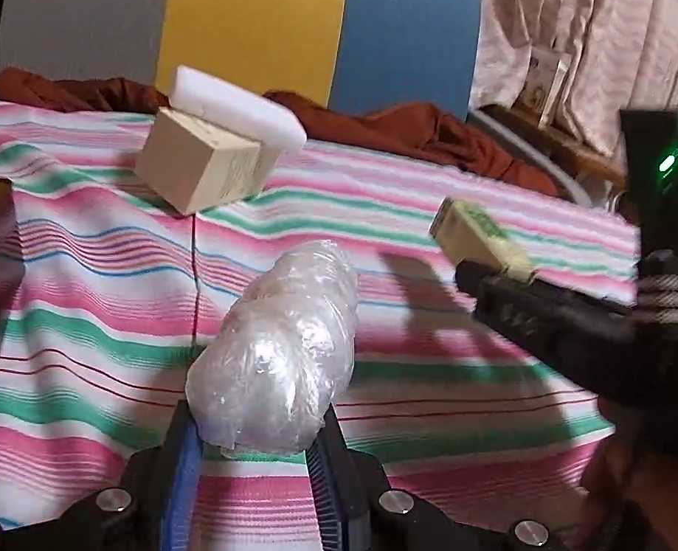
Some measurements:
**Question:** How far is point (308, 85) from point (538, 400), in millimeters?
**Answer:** 865 millimeters

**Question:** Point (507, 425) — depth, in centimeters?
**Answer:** 21.1 centimeters

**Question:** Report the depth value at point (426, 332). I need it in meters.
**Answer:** 0.254 meters

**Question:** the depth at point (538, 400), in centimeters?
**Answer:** 23.5 centimeters

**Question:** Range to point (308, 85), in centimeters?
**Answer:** 93.1 centimeters

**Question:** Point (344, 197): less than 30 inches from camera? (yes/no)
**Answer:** yes

